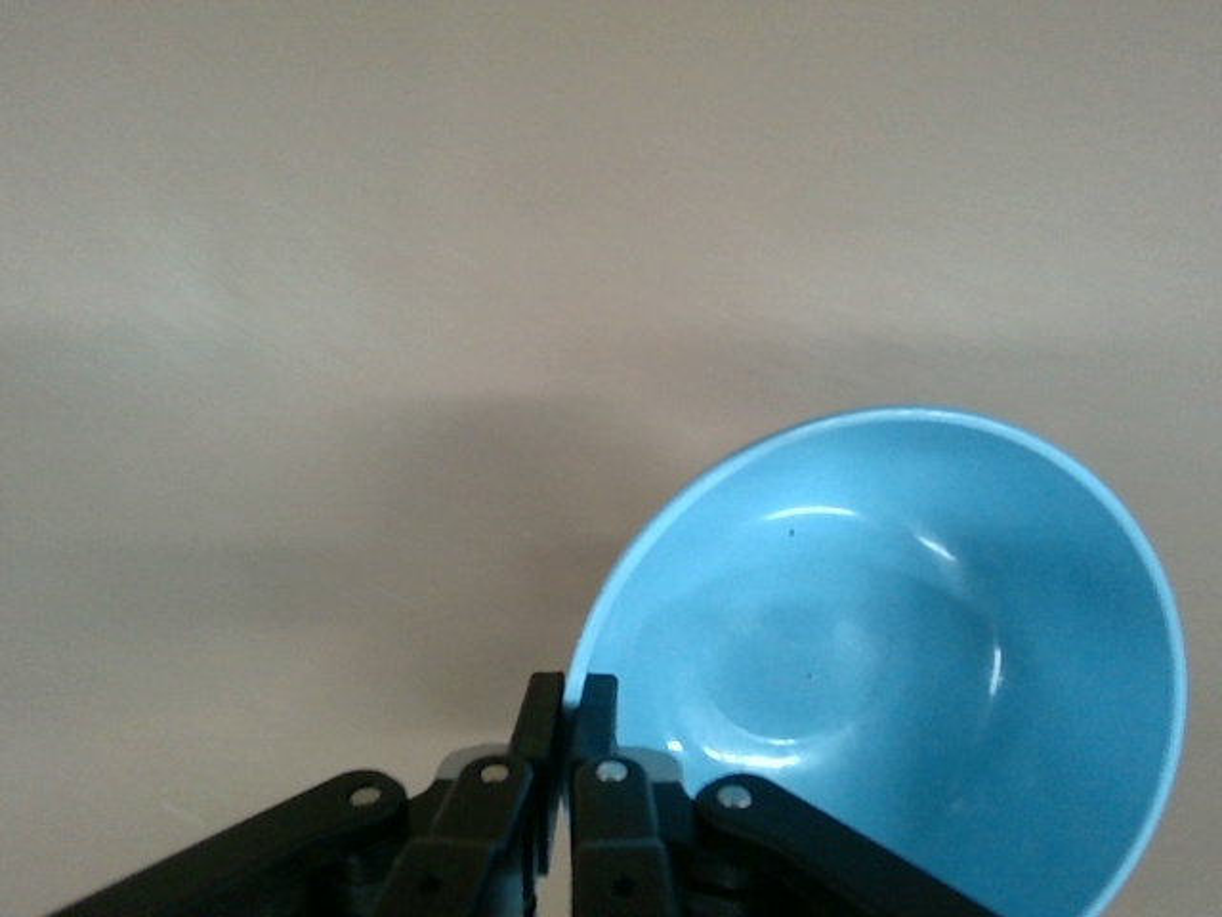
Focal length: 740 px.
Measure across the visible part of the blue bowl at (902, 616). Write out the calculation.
Physical size ≈ 12.6 cm
Opposite edges: (646, 528), (1181, 739)
Size in pixels = √((1181 − 646)² + (739 − 528)²) = 575 px
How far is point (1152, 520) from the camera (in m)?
0.320
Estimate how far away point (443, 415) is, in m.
0.283
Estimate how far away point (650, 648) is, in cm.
18.3
